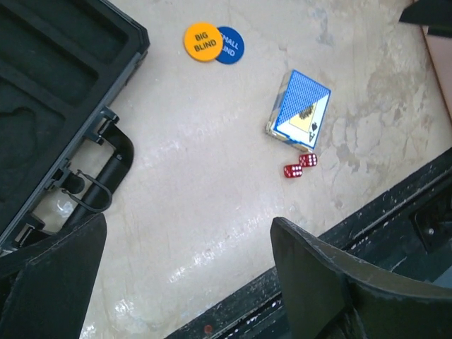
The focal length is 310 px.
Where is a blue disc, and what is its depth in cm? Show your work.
Location: (233, 47)
Edge pixels: (229, 64), (232, 28)
Size in the image = sqrt((232 - 229)^2 + (64 - 28)^2) = 36 px
Real size: about 4.8 cm
Depth = focal length * real size / size in the image = 310 * 4.8 / 36 = 41.3 cm
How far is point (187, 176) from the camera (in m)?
0.368
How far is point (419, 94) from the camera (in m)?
0.499
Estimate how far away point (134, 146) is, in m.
0.351
